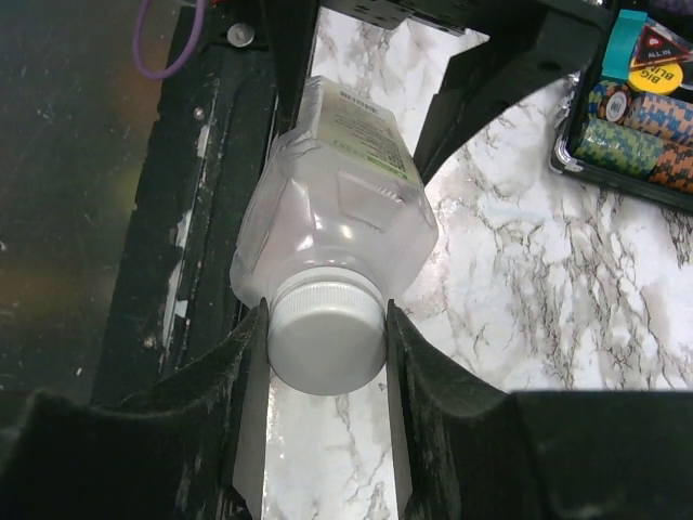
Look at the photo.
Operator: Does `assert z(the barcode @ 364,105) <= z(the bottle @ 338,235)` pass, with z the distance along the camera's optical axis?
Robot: no
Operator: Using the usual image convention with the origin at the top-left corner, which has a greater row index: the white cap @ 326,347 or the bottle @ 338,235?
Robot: the white cap
